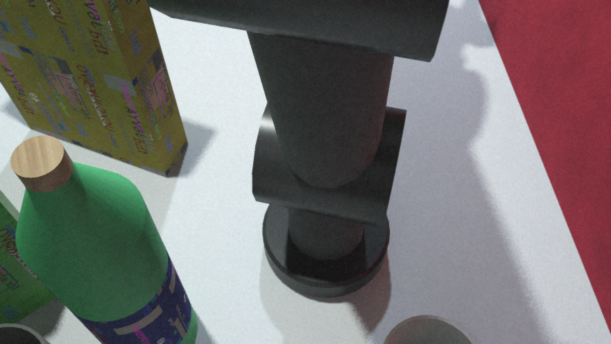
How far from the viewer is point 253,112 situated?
74.9 cm

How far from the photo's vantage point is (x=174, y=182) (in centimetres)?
68.7

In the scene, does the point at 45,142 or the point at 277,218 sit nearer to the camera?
the point at 45,142

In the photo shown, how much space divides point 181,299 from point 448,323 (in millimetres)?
238

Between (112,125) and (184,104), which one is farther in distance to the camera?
(184,104)

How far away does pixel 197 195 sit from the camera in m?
0.677

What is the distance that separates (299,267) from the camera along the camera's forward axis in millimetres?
588

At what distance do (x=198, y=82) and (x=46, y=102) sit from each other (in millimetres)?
201

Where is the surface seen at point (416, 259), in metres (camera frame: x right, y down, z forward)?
(0.123, 0.097, 0.631)

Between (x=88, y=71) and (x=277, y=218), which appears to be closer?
(x=88, y=71)

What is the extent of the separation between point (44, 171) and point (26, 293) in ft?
1.001

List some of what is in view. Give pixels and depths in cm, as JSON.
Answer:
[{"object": "bottle", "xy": [98, 248], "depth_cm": 36.4}]

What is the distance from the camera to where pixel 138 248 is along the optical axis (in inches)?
15.30

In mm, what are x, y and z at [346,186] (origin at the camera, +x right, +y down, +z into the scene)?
(33, 12, 457)

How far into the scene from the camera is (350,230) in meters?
0.551

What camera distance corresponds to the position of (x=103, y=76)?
561mm

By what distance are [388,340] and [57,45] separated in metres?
0.415

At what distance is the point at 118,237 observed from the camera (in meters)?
0.372
